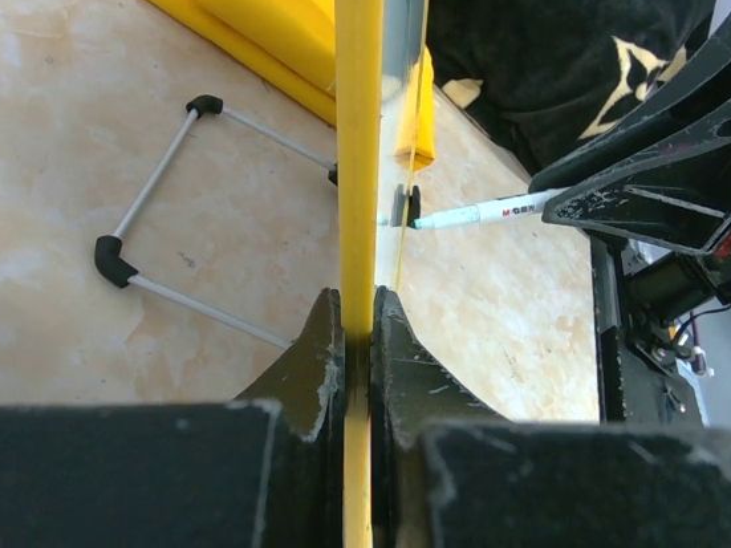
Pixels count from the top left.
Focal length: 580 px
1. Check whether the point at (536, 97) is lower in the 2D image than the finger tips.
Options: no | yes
no
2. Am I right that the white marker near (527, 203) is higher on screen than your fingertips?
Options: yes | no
yes
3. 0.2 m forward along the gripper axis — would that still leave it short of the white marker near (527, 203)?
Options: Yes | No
No
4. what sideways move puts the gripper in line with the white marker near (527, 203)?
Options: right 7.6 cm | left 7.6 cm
right 7.6 cm
